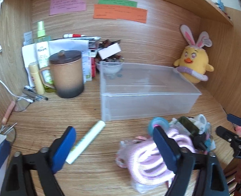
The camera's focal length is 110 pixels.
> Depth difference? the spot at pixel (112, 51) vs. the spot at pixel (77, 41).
10.3 centimeters
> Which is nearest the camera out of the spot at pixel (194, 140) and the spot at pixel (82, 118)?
the spot at pixel (194, 140)
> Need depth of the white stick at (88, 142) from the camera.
17.6 centimeters
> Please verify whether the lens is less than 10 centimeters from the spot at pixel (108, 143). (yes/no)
no
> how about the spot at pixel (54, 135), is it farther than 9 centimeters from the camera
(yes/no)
yes
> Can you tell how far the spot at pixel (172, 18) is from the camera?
35.2 centimeters
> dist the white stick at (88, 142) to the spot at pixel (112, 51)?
29.4 centimeters
